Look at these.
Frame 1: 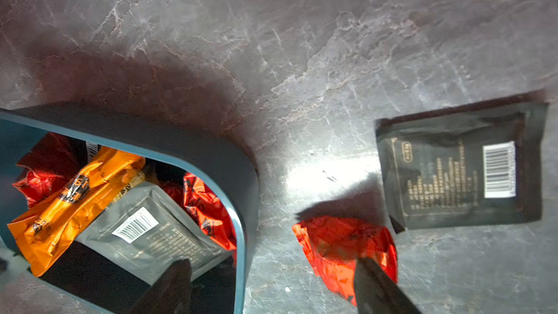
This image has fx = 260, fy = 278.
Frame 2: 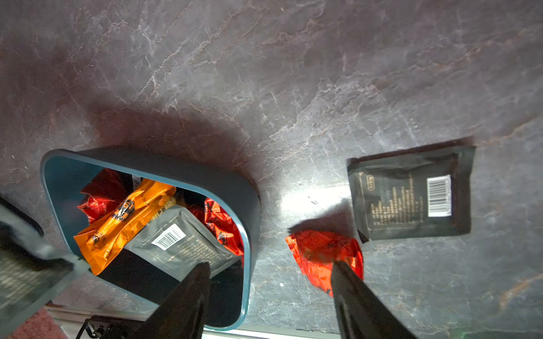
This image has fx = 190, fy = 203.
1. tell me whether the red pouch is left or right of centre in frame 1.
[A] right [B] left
B
